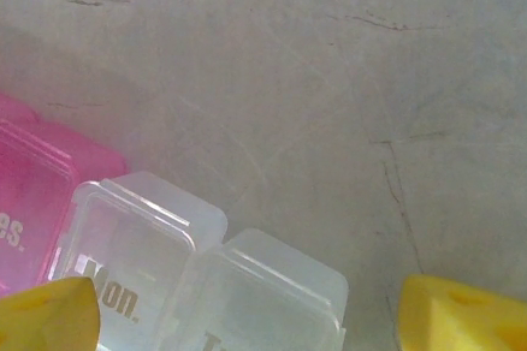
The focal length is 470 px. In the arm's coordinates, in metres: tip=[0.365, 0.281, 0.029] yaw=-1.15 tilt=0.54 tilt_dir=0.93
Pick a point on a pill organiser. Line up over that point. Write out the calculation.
Pill organiser: pixel (12, 219)
Going straight down, the gripper lands at: (246, 302)
Offset right in the picture ≈ -0.051 m
Offset up in the picture ≈ 0.016 m
Picture right, in the arm's axes = (cos(yaw), sin(yaw)) = (cos(-1.15), sin(-1.15)) = (0.408, -0.913)
Picture up, in the arm's axes = (-sin(yaw), cos(yaw)) = (0.913, 0.408)
Move = offset right × picture right + offset up × picture up = -0.051 × (0.408, -0.913) + 0.016 × (0.913, 0.408) = (-0.006, 0.053) m
Goal = tip + move = (0.365, 0.281) + (-0.006, 0.053) = (0.359, 0.334) m
Distance to move = √((-0.006)² + 0.053²) = 0.053 m
Lined up before the move (within 0.02 m)? 0.053 ≥ 0.02, so no
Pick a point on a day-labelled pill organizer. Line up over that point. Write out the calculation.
Day-labelled pill organizer: pixel (136, 237)
Going straight down, the gripper lands at: (246, 302)
Offset right in the picture ≈ -0.020 m
Offset up in the picture ≈ 0.013 m
Picture right, in the arm's axes = (cos(yaw), sin(yaw)) = (cos(-1.15), sin(-1.15)) = (0.408, -0.913)
Picture up, in the arm's axes = (-sin(yaw), cos(yaw)) = (0.913, 0.408)
Move = offset right × picture right + offset up × picture up = -0.020 × (0.408, -0.913) + 0.013 × (0.913, 0.408) = (0.004, 0.024) m
Goal = tip + move = (0.365, 0.281) + (0.004, 0.024) = (0.369, 0.305) m
Distance to move = √(0.004² + 0.024²) = 0.024 m
Lined up before the move (within 0.02 m)? 0.024 ≥ 0.02, so no
